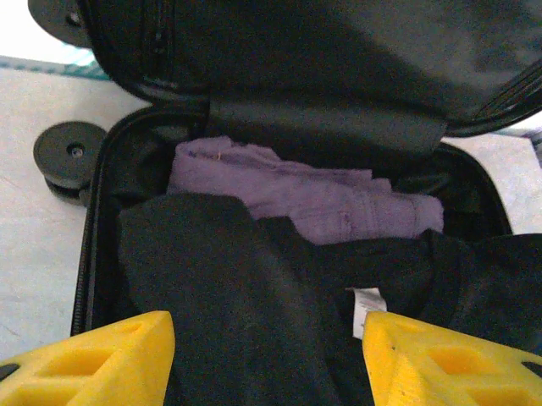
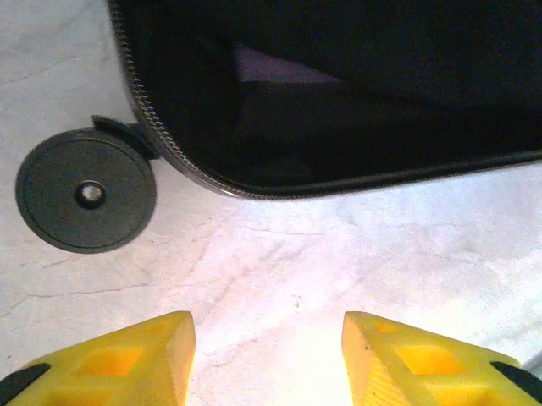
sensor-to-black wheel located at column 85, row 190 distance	15.1 centimeters.
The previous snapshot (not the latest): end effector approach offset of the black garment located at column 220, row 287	9.7 centimeters.
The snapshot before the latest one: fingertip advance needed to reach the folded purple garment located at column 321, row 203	20.2 centimeters.
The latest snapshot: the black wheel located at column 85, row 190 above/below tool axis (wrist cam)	1.2 centimeters up.
